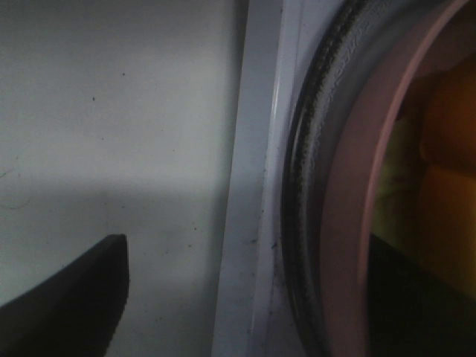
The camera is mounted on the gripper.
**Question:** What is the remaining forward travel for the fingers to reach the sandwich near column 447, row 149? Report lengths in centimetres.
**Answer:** 1.9 centimetres

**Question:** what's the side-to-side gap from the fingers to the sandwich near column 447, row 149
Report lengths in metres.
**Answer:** Right by 0.072 metres

